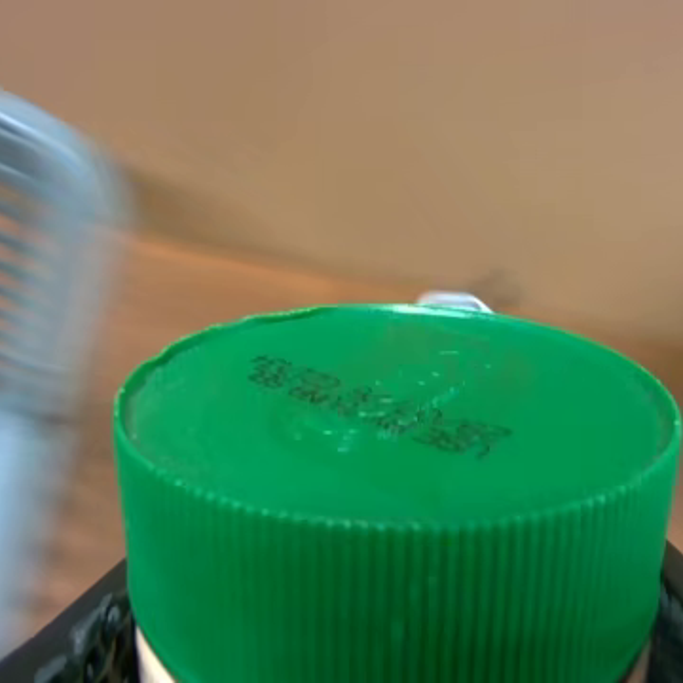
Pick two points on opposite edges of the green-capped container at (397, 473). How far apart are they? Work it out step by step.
True size ≈ 5.6 cm
Opposite edges: (122, 493), (672, 493)
Apparent size = 672 − 122 = 550 px
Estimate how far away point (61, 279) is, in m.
0.38
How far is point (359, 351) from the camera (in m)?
0.08
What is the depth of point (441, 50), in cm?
50.5
